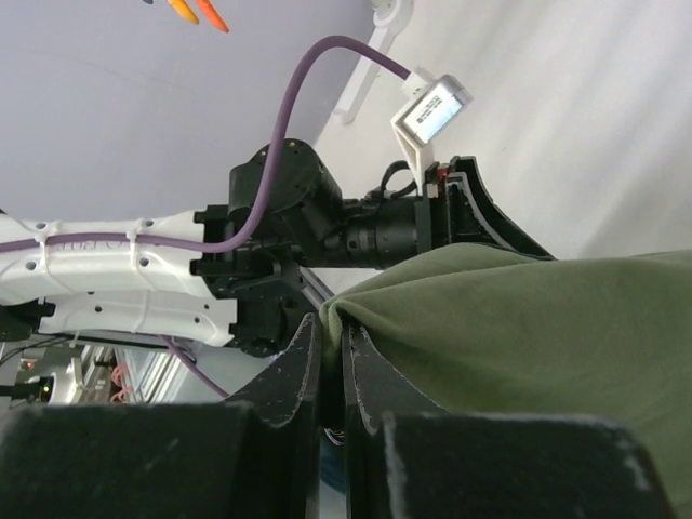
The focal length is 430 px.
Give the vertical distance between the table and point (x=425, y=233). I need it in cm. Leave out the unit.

19.4

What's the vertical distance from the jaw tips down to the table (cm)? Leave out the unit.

31.4

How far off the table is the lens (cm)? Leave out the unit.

41.7

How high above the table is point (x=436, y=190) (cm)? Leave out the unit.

19.7

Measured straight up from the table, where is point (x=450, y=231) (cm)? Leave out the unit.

18.9

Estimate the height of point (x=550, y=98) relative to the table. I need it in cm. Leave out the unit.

0.0

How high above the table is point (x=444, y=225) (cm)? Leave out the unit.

18.5

